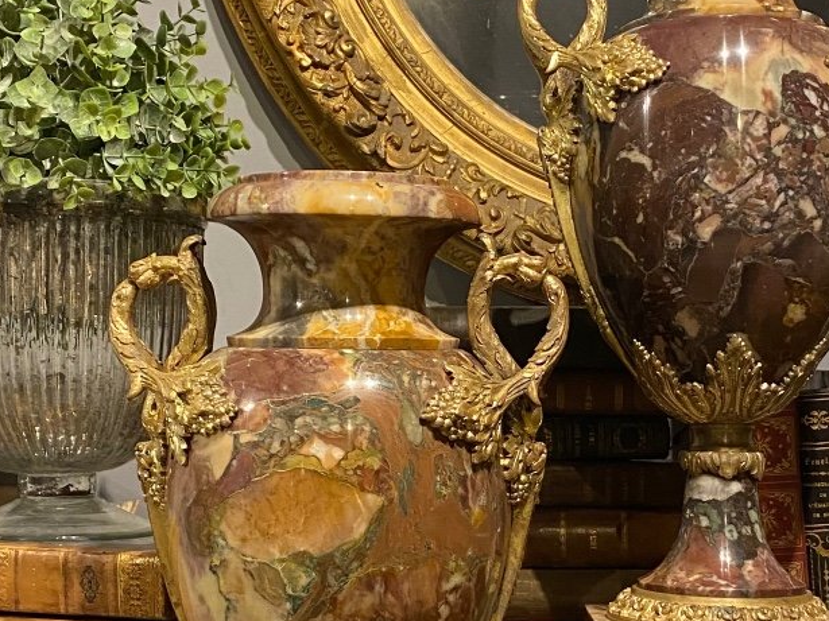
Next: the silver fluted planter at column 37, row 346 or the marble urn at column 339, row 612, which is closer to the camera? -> It's the marble urn.
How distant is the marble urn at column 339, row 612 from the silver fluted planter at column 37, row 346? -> About 28.3 cm.
